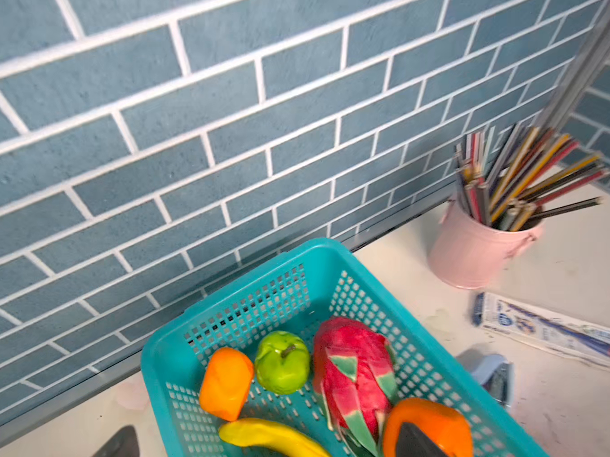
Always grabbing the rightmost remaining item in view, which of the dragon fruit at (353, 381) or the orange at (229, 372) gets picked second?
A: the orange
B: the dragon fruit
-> A: the orange
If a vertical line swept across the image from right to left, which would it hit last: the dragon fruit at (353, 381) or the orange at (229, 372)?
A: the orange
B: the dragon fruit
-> A: the orange
